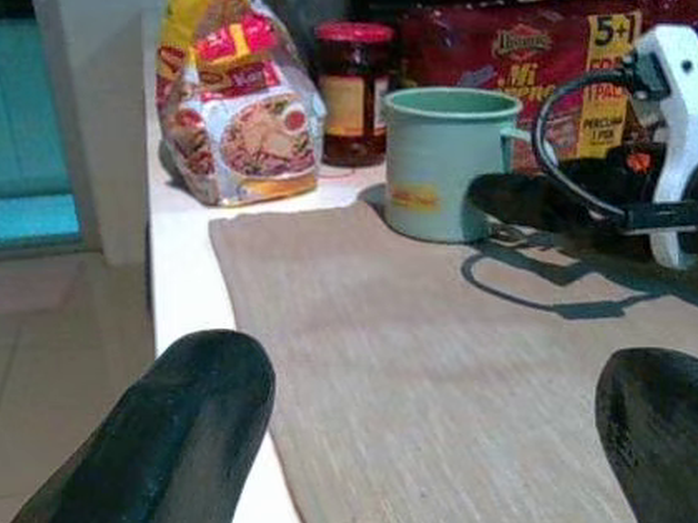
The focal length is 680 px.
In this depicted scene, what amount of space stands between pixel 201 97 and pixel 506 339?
0.265m

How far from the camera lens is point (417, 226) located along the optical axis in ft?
1.373

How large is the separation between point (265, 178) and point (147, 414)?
41.3 centimetres

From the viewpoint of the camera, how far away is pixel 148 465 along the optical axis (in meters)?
0.066

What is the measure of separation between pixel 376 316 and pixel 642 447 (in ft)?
0.812

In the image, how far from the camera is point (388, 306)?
343 mm

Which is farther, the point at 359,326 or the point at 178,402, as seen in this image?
the point at 359,326

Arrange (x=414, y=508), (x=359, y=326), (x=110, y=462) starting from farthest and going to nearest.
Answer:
(x=359, y=326), (x=414, y=508), (x=110, y=462)

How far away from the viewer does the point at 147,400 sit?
7.6 centimetres

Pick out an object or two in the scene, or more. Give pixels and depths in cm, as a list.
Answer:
- jar (353, 83): 53.8 cm

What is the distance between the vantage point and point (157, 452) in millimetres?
68

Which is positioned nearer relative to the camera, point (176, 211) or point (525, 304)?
point (525, 304)

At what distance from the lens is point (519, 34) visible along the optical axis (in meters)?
0.503

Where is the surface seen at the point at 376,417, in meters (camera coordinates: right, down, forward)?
(0.011, 0.061, 0.259)

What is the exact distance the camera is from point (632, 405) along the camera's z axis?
0.297 ft

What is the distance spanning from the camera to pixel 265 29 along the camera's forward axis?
464 mm

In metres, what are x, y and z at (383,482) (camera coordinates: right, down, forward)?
(0.012, 0.076, 0.227)

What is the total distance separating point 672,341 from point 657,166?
0.084 m
